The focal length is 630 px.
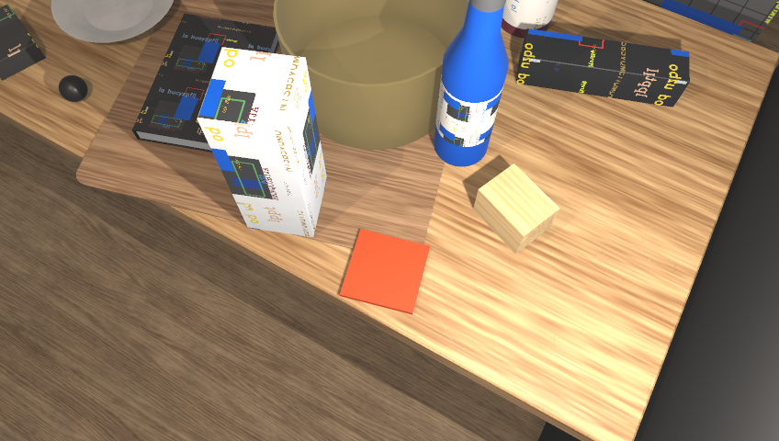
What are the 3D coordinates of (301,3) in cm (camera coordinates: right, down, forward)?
(-9.7, -24.1, 70.3)

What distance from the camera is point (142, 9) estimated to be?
2.571 feet

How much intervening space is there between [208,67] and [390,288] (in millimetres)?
335

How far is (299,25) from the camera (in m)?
0.721

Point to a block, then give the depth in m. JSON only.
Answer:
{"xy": [514, 208], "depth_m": 0.620}

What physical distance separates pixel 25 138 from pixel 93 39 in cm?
85.2

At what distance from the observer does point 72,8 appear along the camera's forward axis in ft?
2.544

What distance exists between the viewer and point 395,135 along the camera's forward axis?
26.69 inches

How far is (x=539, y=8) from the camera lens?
2.388ft

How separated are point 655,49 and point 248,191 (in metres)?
0.472

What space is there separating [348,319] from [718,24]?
83.9cm

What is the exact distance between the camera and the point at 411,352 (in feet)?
4.033

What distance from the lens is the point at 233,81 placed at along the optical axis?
0.497 m

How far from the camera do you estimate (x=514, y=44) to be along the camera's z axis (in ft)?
2.516

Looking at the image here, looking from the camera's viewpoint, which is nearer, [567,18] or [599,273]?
[599,273]

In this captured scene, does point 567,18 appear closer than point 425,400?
Yes

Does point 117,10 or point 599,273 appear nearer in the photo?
point 599,273

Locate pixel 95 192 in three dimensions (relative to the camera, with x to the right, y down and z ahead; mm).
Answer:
(-642, -61, 1383)
